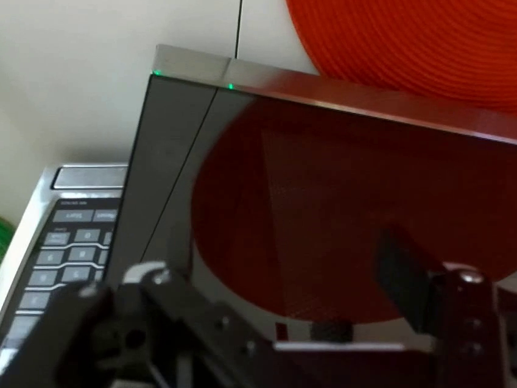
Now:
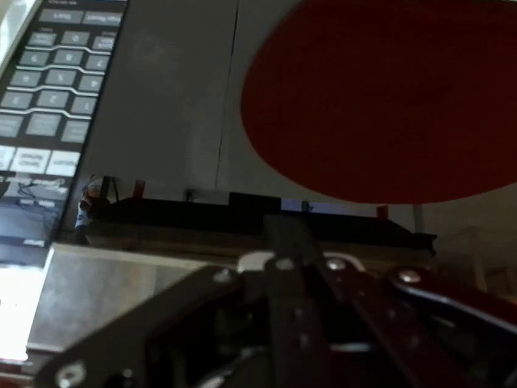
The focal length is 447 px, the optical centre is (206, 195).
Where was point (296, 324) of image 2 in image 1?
on the gripper
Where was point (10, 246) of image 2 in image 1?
out of view
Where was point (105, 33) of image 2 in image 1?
[114, 229]
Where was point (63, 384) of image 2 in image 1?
on the gripper
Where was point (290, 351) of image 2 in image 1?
on the gripper
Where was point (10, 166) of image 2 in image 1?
hidden
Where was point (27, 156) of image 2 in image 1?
hidden
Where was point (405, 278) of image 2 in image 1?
on the gripper
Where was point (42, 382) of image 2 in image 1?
on the gripper
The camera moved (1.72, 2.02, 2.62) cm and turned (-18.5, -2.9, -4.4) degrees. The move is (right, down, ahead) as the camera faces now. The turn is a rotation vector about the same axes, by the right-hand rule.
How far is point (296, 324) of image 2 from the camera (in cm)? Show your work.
Match in image 1: it moves with the camera, so can't triangulate
Depth by eye ≈ 9.3 cm
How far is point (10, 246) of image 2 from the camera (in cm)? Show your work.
Match in image 1: out of view, so can't triangulate
Depth by eye ≈ 20.8 cm
